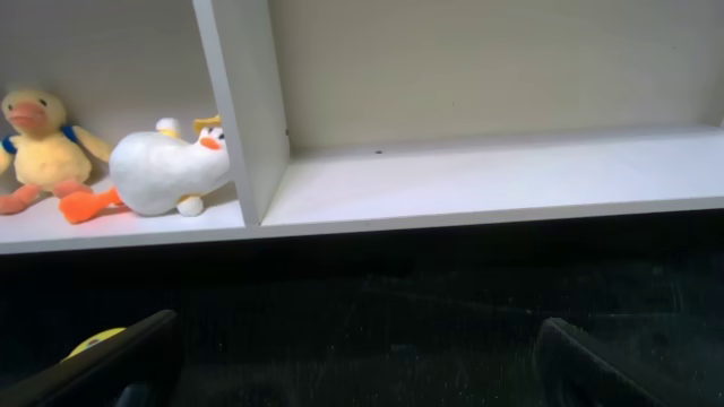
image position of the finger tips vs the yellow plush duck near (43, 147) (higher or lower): lower
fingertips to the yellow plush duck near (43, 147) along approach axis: 28.4 cm
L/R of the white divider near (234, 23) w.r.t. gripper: left
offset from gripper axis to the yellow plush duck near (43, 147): left 33.2 cm, down 5.2 cm
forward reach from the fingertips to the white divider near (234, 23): 24.4 cm
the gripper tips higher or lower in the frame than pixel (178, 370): higher
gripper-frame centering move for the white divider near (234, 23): left 10.2 cm, up 6.4 cm
